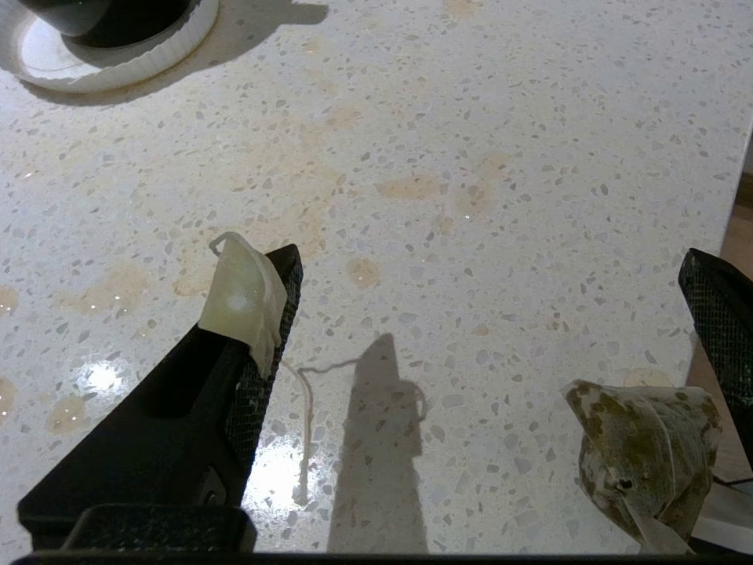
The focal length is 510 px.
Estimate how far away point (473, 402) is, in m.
0.146
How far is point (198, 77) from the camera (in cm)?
21.1
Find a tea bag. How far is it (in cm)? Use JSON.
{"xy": [649, 424], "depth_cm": 11.6}
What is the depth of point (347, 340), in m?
0.156
